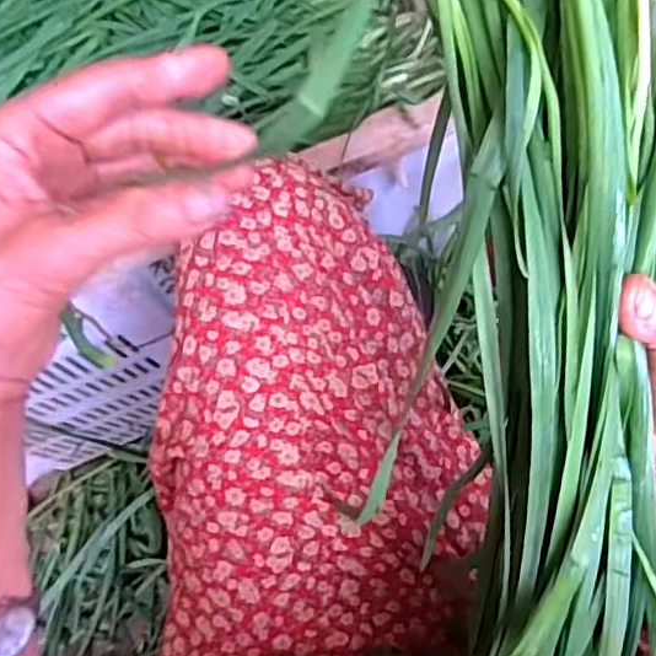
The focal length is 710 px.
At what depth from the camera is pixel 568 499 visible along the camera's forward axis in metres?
0.262

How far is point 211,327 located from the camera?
43.4 cm

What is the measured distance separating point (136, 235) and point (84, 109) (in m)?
0.056

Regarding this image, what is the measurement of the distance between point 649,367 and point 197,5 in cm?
57.3

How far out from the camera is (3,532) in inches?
11.85

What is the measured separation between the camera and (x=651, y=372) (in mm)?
274

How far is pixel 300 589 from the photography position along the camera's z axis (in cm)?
43.4

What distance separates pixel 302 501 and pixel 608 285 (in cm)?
24.7

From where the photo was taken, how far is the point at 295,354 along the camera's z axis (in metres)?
0.431

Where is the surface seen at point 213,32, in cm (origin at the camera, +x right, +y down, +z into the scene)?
(-9.1, -25.5, 67.7)

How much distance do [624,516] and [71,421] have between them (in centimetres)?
60.9

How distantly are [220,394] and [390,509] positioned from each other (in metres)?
0.123

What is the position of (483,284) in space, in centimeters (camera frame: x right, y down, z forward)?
(6.0, -1.5, 25.9)

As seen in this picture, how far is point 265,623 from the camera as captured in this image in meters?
0.423

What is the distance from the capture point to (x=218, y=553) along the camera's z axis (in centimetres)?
43.3

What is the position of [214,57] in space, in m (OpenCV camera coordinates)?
(-0.038, -0.099, 0.287)

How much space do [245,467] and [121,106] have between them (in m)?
0.220

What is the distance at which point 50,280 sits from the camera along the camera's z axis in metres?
0.246
